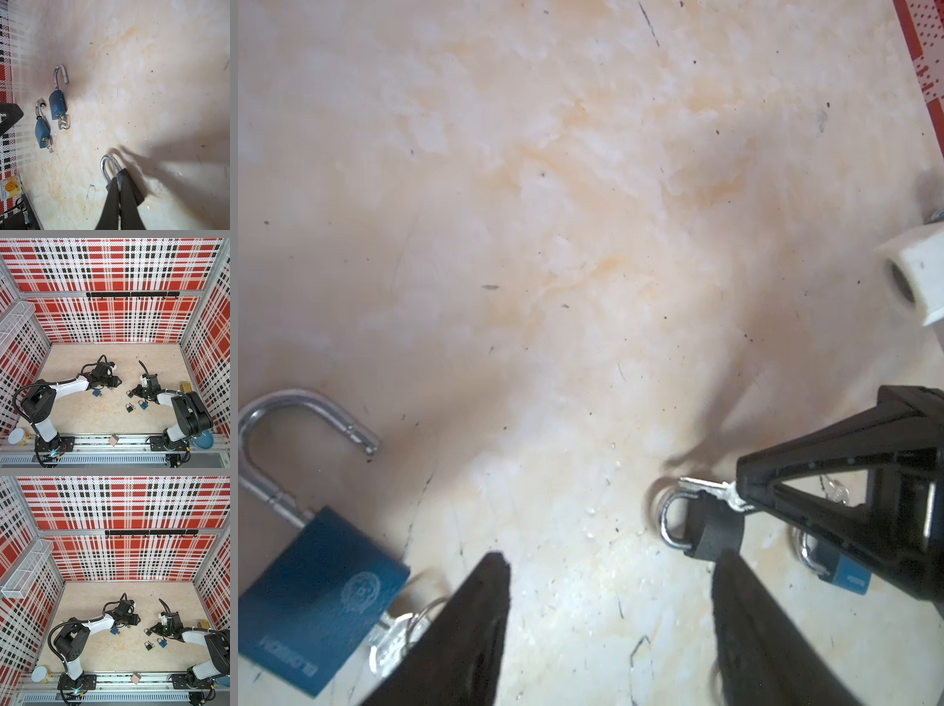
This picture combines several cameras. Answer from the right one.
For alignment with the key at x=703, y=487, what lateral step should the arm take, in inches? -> Right by 1.9in
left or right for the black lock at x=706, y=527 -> Right
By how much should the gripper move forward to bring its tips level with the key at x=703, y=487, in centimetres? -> 8.7cm
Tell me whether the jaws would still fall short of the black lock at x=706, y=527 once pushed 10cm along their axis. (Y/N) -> N
